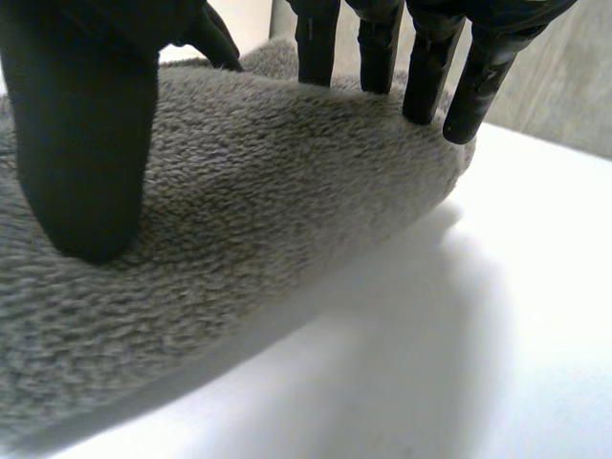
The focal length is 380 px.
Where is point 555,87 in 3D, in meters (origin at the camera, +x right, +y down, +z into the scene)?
(0.339, -0.187, 0.500)

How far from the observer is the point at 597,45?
46.0cm

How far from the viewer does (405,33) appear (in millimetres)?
624

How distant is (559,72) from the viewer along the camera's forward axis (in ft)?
1.615

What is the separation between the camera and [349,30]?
2.312 ft

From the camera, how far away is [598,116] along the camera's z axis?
0.476 meters

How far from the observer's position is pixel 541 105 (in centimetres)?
51.6

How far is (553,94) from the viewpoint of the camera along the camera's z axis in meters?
0.503

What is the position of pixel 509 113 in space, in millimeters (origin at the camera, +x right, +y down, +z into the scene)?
(303, -166, 548)

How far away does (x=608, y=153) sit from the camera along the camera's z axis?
47.7 cm

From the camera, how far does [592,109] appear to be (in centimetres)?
47.8
